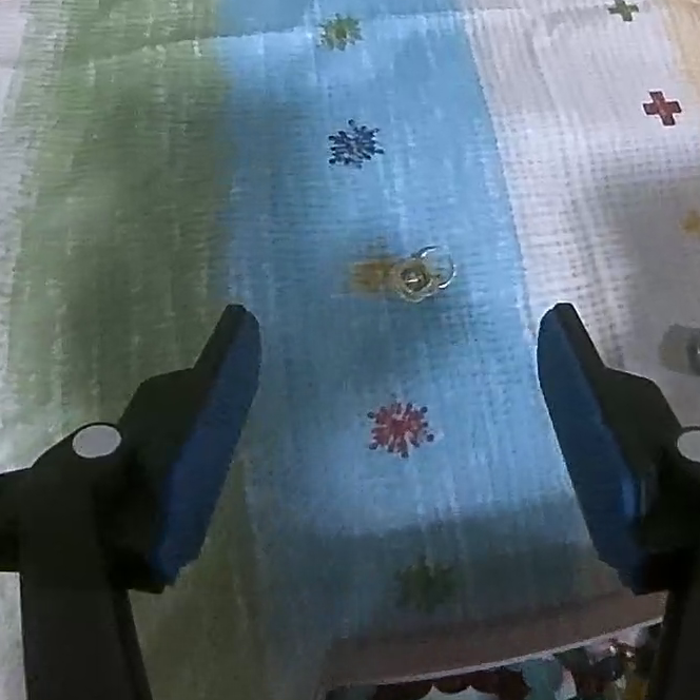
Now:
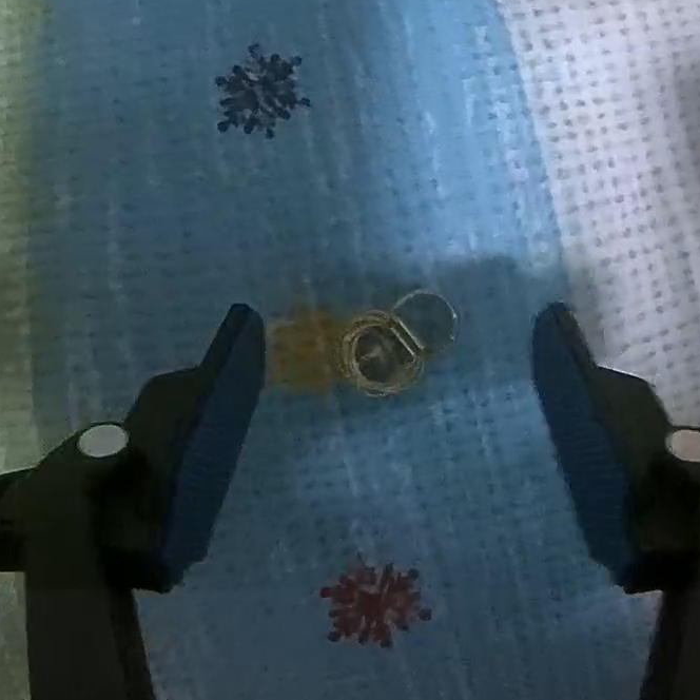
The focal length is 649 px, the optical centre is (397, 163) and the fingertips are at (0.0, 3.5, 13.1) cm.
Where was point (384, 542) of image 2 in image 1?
[408, 387]
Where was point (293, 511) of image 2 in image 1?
[355, 363]
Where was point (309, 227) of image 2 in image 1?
[378, 215]
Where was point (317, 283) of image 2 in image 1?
[380, 245]
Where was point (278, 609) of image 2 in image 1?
[340, 425]
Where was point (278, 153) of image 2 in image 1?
[363, 176]
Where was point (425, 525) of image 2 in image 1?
[433, 380]
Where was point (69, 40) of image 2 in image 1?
[241, 106]
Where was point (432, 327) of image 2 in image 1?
[442, 270]
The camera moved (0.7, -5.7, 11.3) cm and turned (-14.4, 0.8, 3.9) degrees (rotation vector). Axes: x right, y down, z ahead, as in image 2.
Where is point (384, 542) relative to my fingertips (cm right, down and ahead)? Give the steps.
In image 1: (408, 387)
Lens distortion: too large to triangulate
Depth by eye ~ 11.9 cm
Right of the camera ~ -0.3 cm
Down from the camera ~ 7.9 cm
From the fingertips = (right, down, depth) - fingertips = (-0.3, 7.9, 11.9) - (0.0, 3.5, 13.1) = (-0.3, 4.4, -1.2) cm
Between the fingers? no
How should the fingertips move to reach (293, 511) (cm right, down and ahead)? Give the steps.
In image 1: (355, 363)
Lens distortion: too large to triangulate
Depth by eye ~ 11.9 cm
Right of the camera ~ -2.1 cm
Down from the camera ~ 7.2 cm
From the fingertips = (right, down, depth) - fingertips = (-2.1, 7.2, 11.9) - (0.0, 3.5, 13.1) = (-2.1, 3.7, -1.2) cm
Between the fingers? no
